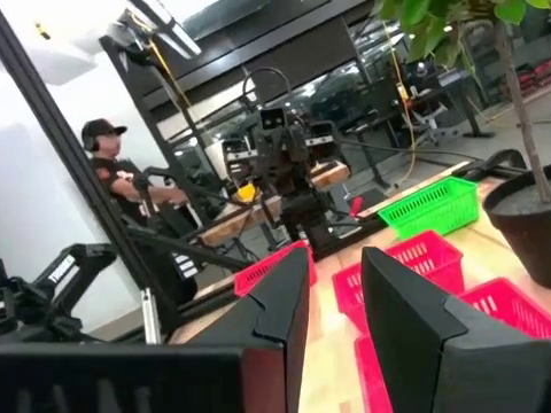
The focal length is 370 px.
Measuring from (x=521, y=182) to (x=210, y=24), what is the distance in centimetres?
394.3

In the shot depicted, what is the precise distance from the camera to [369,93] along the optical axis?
13.115 ft

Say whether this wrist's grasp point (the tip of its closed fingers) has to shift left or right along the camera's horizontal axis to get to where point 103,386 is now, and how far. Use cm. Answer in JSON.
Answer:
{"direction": "left", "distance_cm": 3.6}

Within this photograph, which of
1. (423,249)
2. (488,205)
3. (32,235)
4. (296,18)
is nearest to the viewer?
(488,205)

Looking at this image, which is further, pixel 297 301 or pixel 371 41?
pixel 371 41

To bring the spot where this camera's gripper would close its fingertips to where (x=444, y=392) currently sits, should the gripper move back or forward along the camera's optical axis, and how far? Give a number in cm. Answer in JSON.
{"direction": "back", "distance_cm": 5.2}

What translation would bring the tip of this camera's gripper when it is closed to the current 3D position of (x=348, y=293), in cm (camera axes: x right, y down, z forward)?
(7.7, 9.6, 38.2)

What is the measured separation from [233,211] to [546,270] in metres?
1.734

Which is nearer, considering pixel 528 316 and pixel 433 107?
pixel 528 316

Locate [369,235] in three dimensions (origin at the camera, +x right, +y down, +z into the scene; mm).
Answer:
(194, 60, 760)

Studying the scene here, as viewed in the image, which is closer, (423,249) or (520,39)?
(423,249)

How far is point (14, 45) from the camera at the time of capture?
0.701 metres

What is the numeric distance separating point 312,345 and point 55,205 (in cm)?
343.7

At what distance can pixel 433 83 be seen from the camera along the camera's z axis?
4071 mm

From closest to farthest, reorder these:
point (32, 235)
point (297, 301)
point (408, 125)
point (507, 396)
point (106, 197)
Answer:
point (507, 396)
point (297, 301)
point (106, 197)
point (32, 235)
point (408, 125)

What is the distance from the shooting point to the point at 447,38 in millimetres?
309

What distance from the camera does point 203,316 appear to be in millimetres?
798

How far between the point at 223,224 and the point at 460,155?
9.930 feet

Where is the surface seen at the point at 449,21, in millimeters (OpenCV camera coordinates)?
(143, -152, 295)

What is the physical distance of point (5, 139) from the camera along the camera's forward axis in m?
3.170

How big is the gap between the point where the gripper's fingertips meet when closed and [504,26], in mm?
309

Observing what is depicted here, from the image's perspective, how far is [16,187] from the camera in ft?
10.733

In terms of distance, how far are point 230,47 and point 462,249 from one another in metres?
3.784

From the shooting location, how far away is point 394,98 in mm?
4019

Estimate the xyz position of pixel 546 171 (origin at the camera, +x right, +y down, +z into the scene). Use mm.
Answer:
(299, -39, 387)

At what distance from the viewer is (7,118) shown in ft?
10.331

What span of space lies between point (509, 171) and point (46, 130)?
2.821 feet
